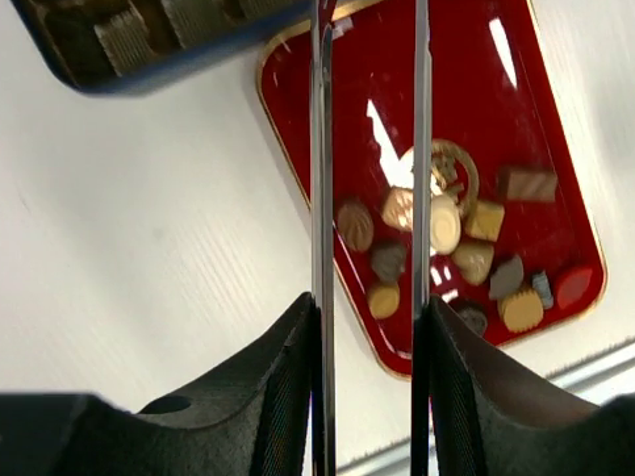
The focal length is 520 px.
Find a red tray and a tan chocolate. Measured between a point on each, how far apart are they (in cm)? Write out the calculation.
Red tray: at (494, 109), depth ~ 33.0 cm
Tan chocolate: at (518, 184), depth ~ 32.8 cm
Offset across the image ~ 5.0 cm
Depth offset = 33.0 - 32.8 = 0.2 cm
Straight-line distance = sqrt(offset across the image**2 + depth offset**2) = sqrt(5.0**2 + 0.2**2) = 5.0 cm
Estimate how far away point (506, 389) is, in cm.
8.1
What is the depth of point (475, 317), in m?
0.353
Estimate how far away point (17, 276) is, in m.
0.336
